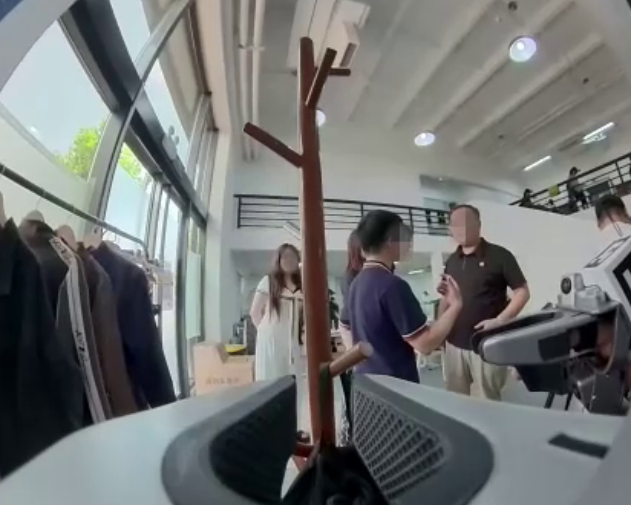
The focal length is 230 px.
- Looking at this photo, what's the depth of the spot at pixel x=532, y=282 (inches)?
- 142.6 inches
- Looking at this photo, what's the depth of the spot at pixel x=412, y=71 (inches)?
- 148.5 inches
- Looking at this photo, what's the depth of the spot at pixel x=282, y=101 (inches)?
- 170.1 inches
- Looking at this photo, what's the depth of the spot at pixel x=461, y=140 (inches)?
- 217.3 inches
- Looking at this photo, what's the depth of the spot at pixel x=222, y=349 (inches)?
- 107.5 inches
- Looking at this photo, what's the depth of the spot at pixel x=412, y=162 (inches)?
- 219.9 inches
